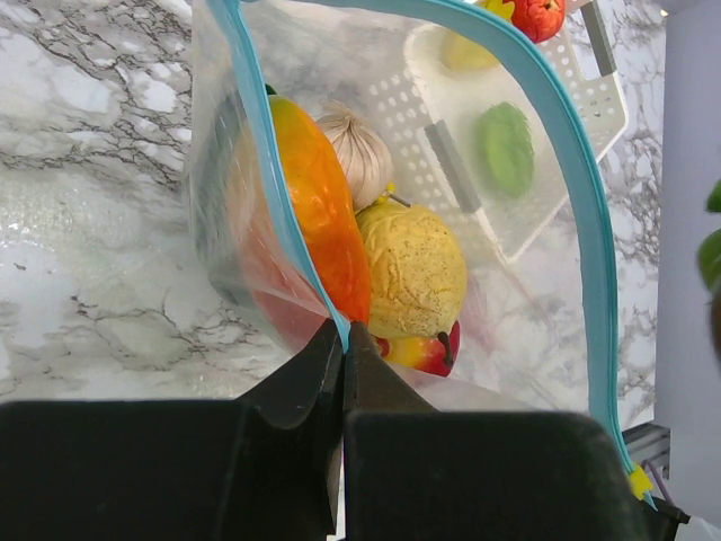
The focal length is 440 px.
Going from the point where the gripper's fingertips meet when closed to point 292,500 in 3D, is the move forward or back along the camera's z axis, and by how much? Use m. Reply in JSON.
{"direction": "back", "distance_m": 0.090}

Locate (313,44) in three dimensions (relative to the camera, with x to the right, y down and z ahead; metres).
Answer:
(-0.042, -0.194, 0.368)

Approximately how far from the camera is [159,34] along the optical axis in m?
0.300

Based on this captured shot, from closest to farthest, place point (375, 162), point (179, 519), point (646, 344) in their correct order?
point (179, 519)
point (375, 162)
point (646, 344)

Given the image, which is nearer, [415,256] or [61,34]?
[415,256]

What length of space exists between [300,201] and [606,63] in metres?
0.500

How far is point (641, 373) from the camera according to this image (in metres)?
0.739

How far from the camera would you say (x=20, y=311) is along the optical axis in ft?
0.853

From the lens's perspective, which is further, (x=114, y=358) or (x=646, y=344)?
(x=646, y=344)

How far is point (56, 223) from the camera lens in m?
0.269

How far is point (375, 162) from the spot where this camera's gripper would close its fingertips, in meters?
0.088

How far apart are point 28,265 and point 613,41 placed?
784 millimetres

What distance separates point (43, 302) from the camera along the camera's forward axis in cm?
26.6

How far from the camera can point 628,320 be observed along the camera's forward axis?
0.706 m

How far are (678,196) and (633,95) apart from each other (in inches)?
7.96

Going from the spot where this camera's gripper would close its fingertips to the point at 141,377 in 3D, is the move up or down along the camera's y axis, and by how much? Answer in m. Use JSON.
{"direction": "down", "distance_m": 0.050}

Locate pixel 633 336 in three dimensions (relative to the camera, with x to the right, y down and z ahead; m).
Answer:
(0.443, 0.099, 0.717)

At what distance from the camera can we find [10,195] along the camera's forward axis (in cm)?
25.6

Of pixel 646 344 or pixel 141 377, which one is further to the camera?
pixel 646 344

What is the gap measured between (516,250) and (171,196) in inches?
11.47

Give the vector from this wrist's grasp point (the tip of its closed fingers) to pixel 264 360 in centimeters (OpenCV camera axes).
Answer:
(-7.2, 4.8, 20.1)

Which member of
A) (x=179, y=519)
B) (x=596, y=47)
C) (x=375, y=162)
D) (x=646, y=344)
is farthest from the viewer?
(x=646, y=344)

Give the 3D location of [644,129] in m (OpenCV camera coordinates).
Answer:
(0.468, -0.244, 0.726)

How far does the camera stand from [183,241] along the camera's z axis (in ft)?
1.024

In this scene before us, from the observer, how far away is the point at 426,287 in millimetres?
213

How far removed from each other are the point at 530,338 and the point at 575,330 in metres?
0.106

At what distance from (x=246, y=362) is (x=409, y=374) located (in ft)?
0.466
